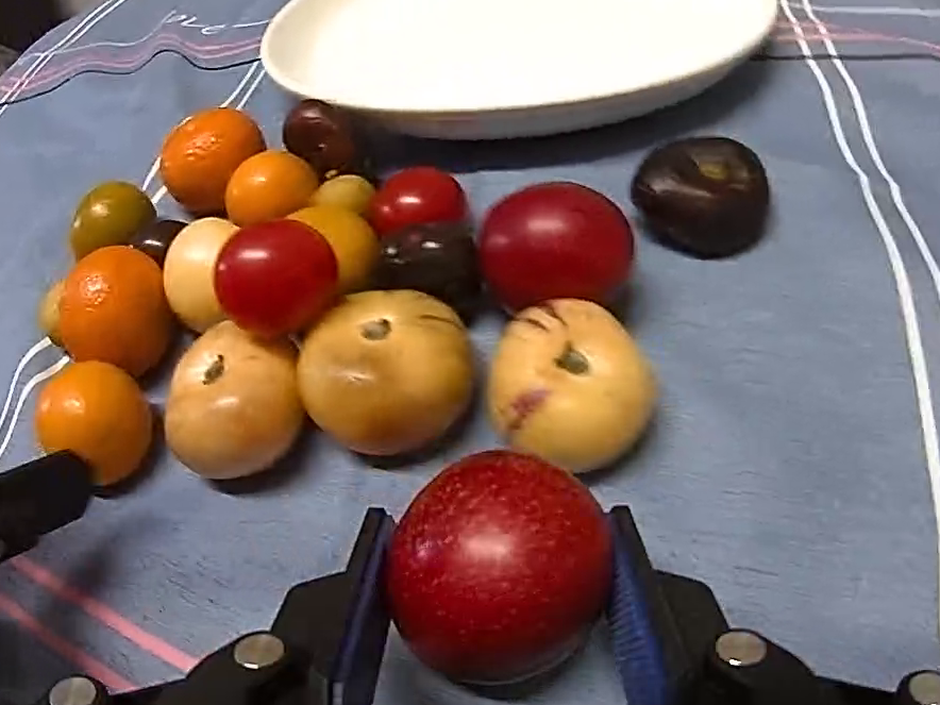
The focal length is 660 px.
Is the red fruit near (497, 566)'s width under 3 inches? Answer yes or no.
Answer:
yes
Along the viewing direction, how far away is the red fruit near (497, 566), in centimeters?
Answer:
9.4 centimeters, roughly.
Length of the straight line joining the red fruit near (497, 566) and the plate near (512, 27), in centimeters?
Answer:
Straight line: 29.9 centimeters.
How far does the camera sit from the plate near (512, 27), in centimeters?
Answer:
That's 31.1 centimeters.
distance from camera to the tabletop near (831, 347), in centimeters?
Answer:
Somewhere near 17.1 centimeters.
